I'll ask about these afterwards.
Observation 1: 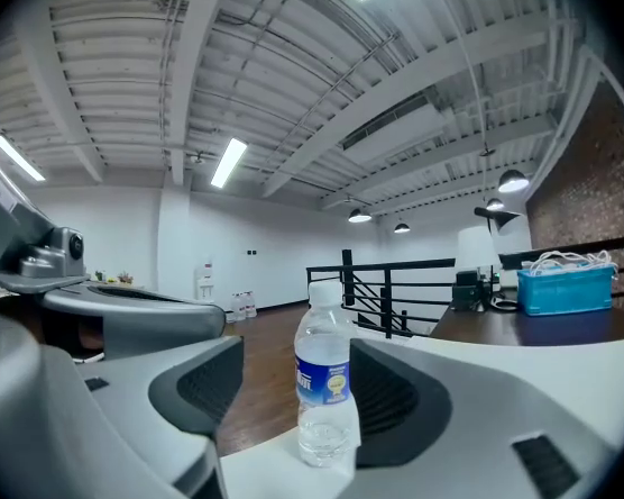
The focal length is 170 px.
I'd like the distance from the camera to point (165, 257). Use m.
2.26 meters
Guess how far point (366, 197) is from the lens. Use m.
4.51 meters
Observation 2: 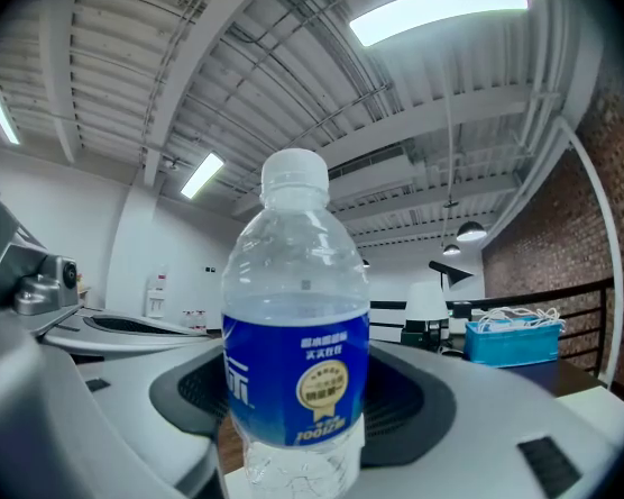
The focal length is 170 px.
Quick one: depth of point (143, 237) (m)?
1.99 meters
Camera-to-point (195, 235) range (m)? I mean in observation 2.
2.76 meters
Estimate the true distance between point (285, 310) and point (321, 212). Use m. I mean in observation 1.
2.65 meters
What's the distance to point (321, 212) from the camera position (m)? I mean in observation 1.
4.50 meters
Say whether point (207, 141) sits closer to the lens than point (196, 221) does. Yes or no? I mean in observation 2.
yes
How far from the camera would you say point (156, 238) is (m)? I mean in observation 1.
2.30 meters
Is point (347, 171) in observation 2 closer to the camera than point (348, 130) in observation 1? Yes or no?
no
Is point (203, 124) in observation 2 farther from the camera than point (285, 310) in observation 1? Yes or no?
no
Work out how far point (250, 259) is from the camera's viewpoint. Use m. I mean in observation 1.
3.28 meters
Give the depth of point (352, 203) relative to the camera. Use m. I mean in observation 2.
3.42 meters
